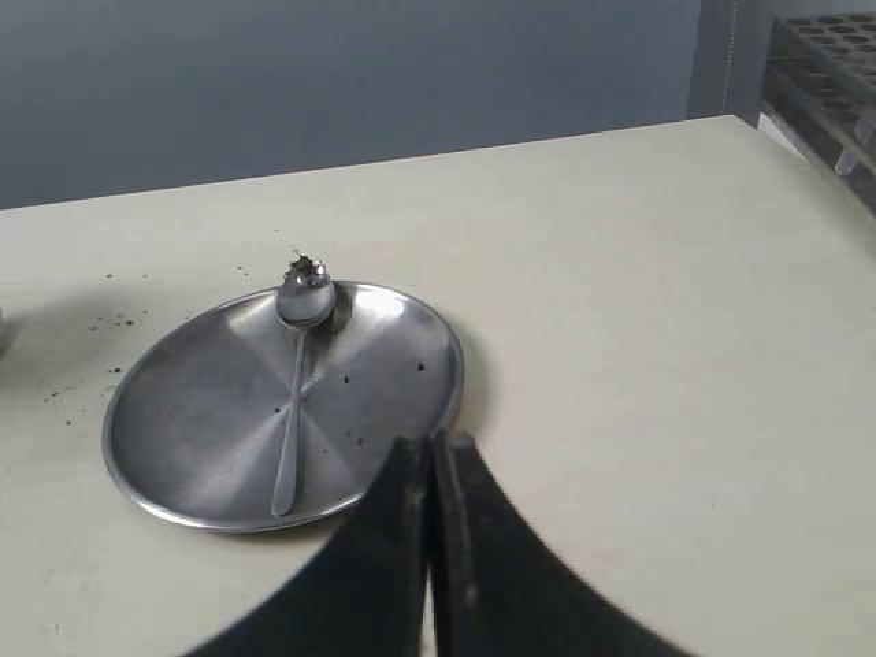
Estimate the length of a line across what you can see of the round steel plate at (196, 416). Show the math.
Real span ≈ 20.2 cm
Edge pixels: (109, 465), (459, 348)
Apparent span = √((459 - 109)² + (465 - 348)²) = 369 px
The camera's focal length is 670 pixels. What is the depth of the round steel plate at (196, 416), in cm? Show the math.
Distance = focal length × real span / apparent span = 670 × 20.2 / 369 = 36.7 cm
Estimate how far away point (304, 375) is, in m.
0.423
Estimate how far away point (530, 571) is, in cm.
7.4
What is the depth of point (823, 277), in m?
0.461
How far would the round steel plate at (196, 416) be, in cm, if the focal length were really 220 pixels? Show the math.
Distance = focal length × real span / apparent span = 220 × 20.2 / 369 = 12.0 cm
